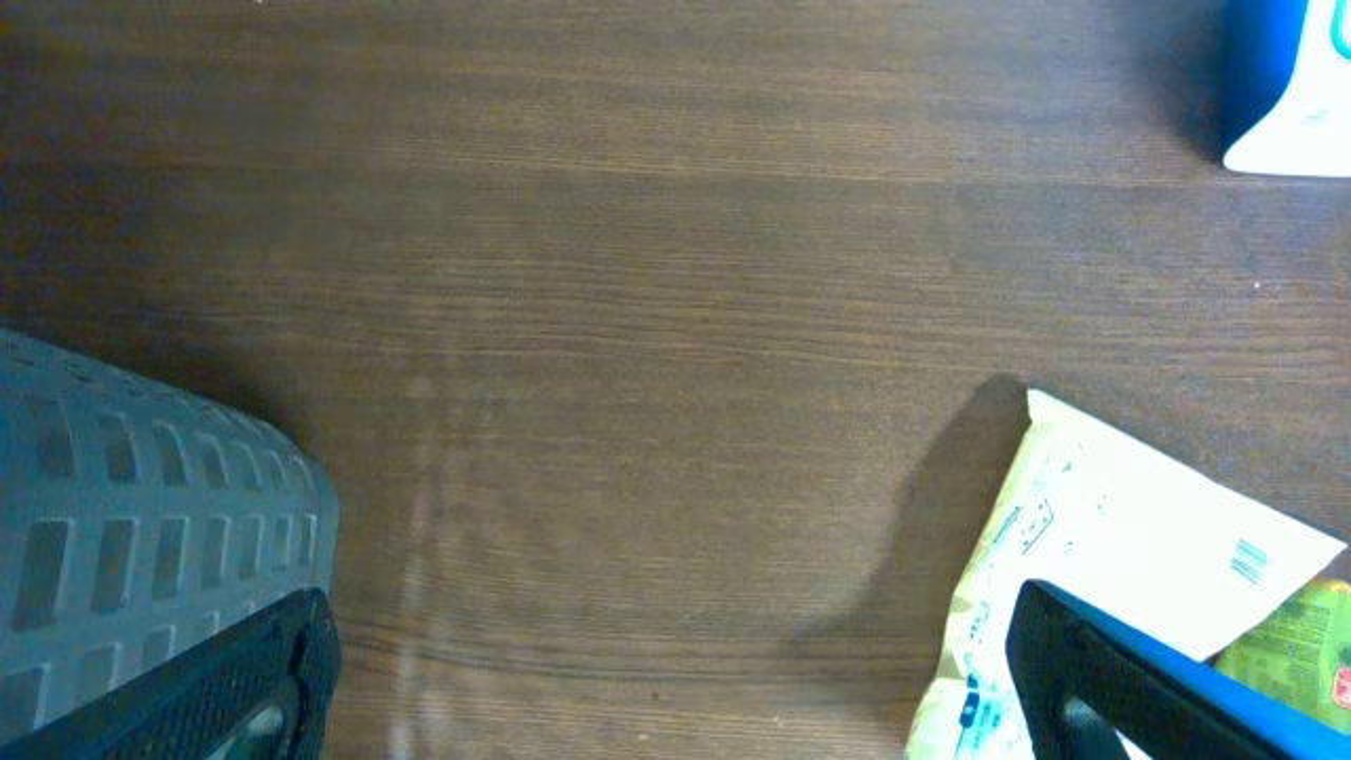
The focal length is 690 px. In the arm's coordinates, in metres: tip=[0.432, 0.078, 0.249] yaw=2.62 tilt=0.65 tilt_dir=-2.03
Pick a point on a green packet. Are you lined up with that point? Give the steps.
Green packet: at (1288, 657)
Going straight down, the gripper lands at: (700, 544)
Gap right in the image: about 0.250 m
Gap up in the image: about -0.043 m
Image right, in the arm's axes = (cos(yaw), sin(yaw)) = (cos(2.62), sin(2.62)) = (-0.867, 0.498)
Image up, in the arm's axes = (-sin(yaw), cos(yaw)) = (-0.498, -0.867)
Move = gap right * image right + gap up * image up = 0.250 * (-0.867, 0.498) + (-0.043) * (-0.498, -0.867) = (-0.195, 0.162) m
Goal = tip + move = (0.432, 0.078) + (-0.195, 0.162) = (0.237, 0.240) m
Distance to move = sqrt((-0.195)^2 + 0.162^2) = 0.254 m
Lined up (within 0.02 m)? 0.254 >= 0.02, so no
